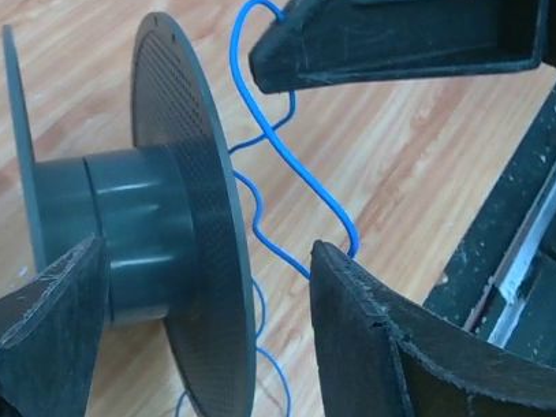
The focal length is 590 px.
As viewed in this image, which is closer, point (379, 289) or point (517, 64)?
point (379, 289)

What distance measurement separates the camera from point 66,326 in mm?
104

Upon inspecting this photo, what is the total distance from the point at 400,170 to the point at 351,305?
36.1 centimetres

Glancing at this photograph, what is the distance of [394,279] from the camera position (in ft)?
1.369

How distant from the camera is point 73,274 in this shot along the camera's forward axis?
0.370ft

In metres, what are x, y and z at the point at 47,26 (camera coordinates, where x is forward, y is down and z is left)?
(0.421, -0.136, 0.173)

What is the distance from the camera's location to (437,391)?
70 millimetres

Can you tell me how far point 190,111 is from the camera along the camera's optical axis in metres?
0.210

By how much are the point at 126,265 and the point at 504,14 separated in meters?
0.150

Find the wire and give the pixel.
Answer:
(293, 162)

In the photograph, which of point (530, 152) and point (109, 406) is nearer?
point (109, 406)

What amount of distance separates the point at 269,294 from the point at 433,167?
6.71 inches

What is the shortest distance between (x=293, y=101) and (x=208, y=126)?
0.257m

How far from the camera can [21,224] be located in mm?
358

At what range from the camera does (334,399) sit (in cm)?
12.0

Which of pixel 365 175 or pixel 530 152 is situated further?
pixel 530 152

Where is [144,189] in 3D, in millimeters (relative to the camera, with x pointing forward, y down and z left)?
(221, -7, 51)

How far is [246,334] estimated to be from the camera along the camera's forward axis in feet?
0.610
